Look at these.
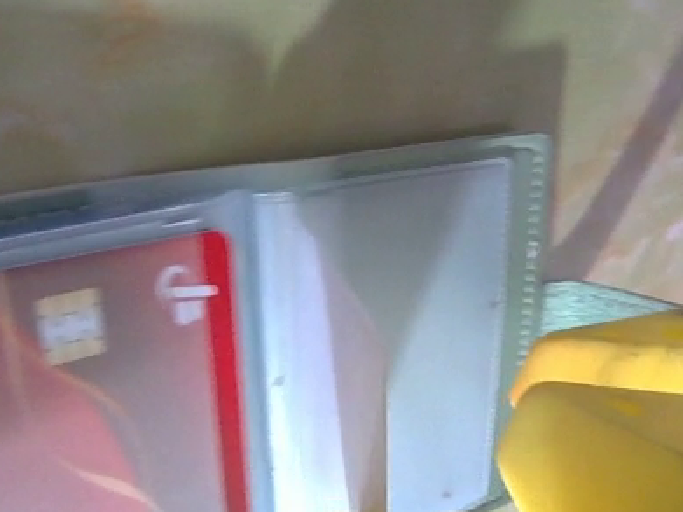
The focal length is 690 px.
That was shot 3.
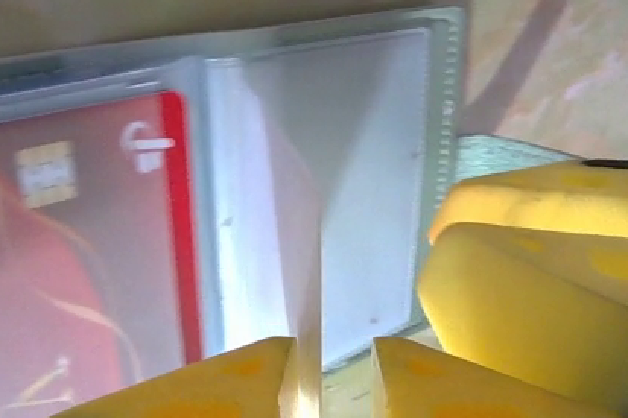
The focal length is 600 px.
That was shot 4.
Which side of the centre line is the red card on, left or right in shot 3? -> left
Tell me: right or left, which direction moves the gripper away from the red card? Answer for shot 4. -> right
